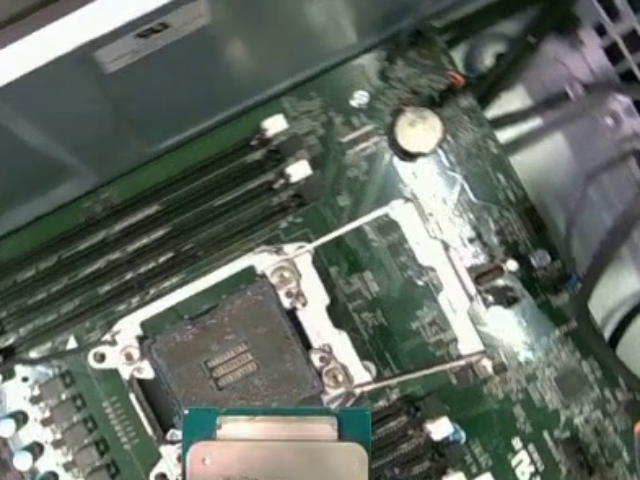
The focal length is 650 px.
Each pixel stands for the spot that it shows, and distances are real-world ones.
Going straight from pixel (561, 283) to pixel (440, 360) covers 5.7 centimetres.
The distance from the camera to pixel (622, 196) comes out to 30.6 centimetres.
The real-world distance between pixel (166, 301) and pixel (490, 461) is approximately 15.0 centimetres.
The real-world distance between pixel (372, 122) and pixel (207, 222) is approximately 8.2 centimetres.
